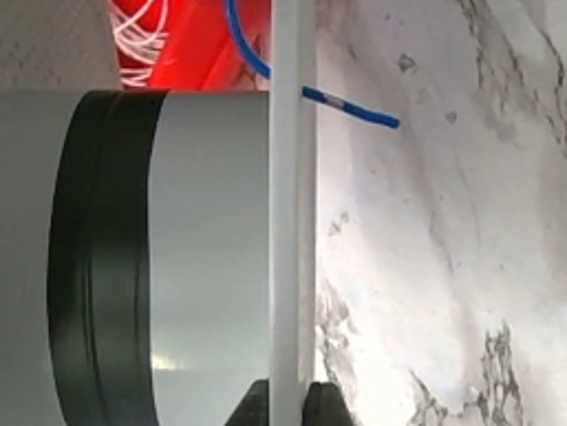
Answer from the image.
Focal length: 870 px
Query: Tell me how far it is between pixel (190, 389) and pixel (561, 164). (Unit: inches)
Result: 6.5 inches
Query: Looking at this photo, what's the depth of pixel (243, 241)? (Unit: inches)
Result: 6.4 inches
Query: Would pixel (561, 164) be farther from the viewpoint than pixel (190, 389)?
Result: Yes
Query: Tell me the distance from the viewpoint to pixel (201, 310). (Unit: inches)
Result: 6.4 inches
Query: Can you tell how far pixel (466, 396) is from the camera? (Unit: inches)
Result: 13.6 inches
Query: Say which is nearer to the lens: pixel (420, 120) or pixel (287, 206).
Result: Pixel (287, 206)
